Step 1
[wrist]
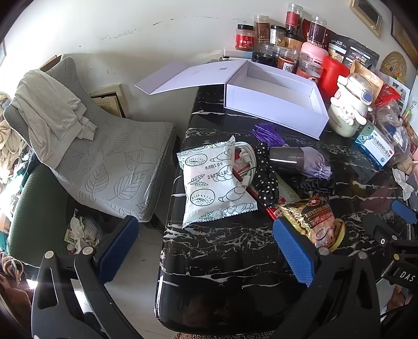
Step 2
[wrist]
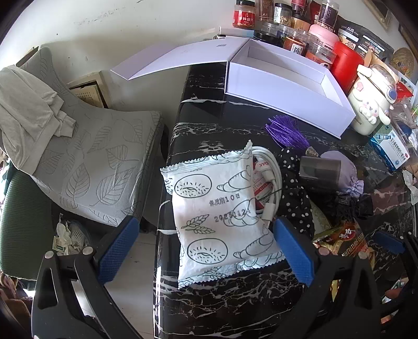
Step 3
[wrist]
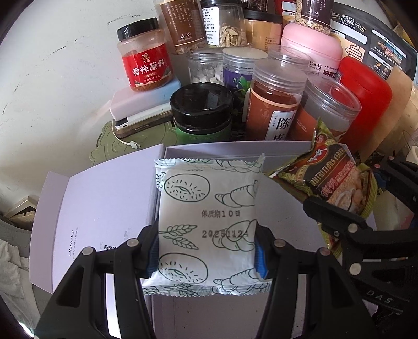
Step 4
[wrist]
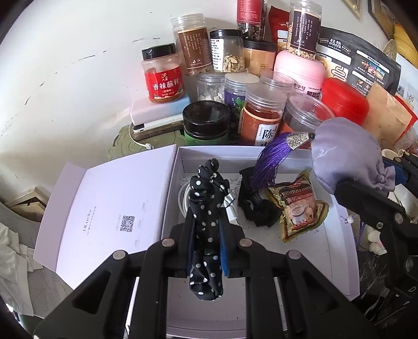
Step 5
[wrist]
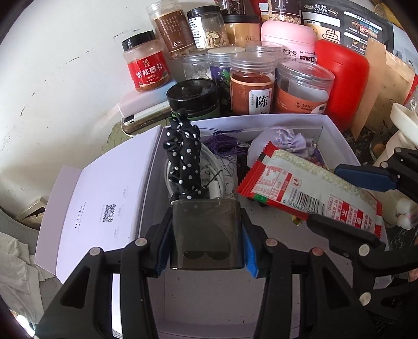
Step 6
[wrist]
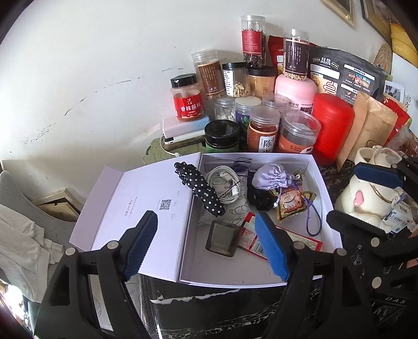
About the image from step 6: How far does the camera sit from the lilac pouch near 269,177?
Looking through the camera, the lilac pouch near 269,177 is about 25.2cm away.
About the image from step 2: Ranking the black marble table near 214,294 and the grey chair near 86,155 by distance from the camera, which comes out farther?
Of the black marble table near 214,294 and the grey chair near 86,155, the one sitting further away is the grey chair.
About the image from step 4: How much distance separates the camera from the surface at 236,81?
The surface at 236,81 has a depth from the camera of 21.8cm.
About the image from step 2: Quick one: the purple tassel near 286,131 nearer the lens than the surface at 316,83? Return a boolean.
true
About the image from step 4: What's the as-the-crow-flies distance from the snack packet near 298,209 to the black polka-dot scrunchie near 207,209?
distance from the snack packet near 298,209 to the black polka-dot scrunchie near 207,209 is roughly 12.9cm
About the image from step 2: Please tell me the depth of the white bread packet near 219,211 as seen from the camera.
The z-distance from the camera to the white bread packet near 219,211 is 10.7cm.
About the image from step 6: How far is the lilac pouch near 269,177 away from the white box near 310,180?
The white box near 310,180 lies at a distance from the lilac pouch near 269,177 of about 10.8cm.
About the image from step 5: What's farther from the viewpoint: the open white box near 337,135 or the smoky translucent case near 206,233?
Ranking the open white box near 337,135 and the smoky translucent case near 206,233 by depth, the farther comes out as the open white box.
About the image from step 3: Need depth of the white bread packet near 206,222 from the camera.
The camera sees the white bread packet near 206,222 at a depth of 8.6cm.
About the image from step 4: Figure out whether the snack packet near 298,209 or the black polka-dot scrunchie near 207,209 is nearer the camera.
Of the two, the black polka-dot scrunchie near 207,209 and the snack packet near 298,209, the one nearest the camera is the black polka-dot scrunchie.
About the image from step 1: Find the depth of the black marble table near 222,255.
The camera is separated from the black marble table near 222,255 by 17.2cm.
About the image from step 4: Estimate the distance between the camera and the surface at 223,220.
The surface at 223,220 appears at a camera distance of 10.0cm.
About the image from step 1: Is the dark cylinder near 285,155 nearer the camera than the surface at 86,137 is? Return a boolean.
true
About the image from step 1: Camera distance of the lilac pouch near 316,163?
Looking through the camera, the lilac pouch near 316,163 is about 20.9cm away.
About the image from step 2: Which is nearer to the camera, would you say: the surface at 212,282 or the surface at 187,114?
Of the surface at 187,114 and the surface at 212,282, the one nearer the lens is the surface at 212,282.
